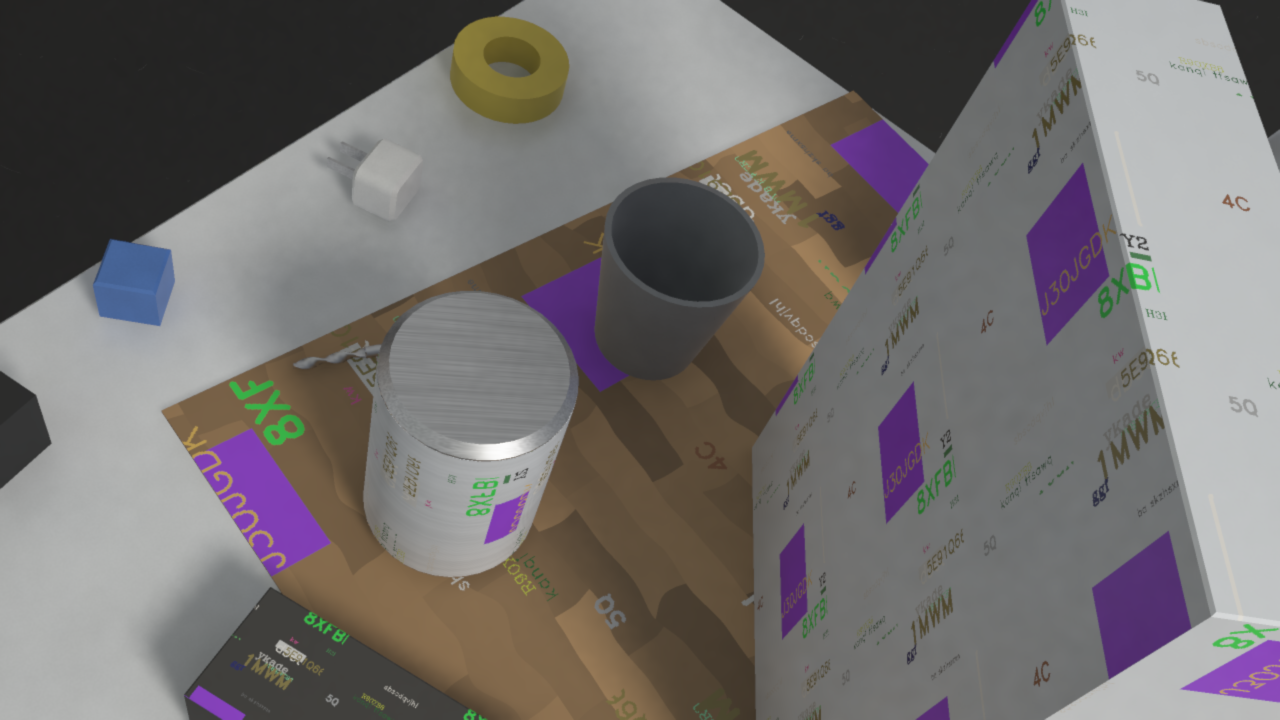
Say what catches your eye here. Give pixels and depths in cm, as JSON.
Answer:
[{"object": "cup", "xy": [675, 260], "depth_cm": 59.6}]

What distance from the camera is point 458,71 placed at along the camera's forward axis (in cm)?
65.6

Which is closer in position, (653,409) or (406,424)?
(406,424)

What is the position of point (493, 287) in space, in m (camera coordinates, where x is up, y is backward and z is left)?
(0.036, -0.599, 0.073)

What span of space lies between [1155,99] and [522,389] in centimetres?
22.9

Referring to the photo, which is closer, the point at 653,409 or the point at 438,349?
the point at 438,349

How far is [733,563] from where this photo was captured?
1.789 feet

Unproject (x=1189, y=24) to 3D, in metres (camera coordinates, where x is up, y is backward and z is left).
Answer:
(0.097, -0.350, -0.159)

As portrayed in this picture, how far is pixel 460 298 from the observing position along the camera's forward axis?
45.5 centimetres

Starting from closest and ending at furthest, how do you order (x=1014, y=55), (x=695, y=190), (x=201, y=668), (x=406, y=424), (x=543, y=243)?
1. (x=1014, y=55)
2. (x=406, y=424)
3. (x=201, y=668)
4. (x=695, y=190)
5. (x=543, y=243)

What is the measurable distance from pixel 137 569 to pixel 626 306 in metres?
0.230

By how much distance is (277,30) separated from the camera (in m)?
1.611

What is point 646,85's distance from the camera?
0.709m

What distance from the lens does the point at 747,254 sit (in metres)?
0.560

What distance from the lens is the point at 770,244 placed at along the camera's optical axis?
2.163ft

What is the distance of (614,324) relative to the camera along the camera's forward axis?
1.842 ft

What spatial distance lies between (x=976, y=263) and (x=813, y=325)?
10.48 inches

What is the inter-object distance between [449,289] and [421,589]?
0.517 feet
